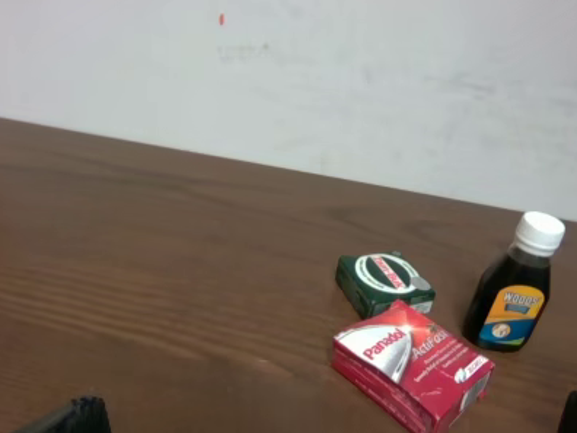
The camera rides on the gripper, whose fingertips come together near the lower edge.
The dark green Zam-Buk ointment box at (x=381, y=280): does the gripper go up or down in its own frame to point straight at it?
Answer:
down
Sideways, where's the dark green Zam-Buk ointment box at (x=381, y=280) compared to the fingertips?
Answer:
right 46mm
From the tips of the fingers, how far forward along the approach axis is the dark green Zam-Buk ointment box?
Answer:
267mm
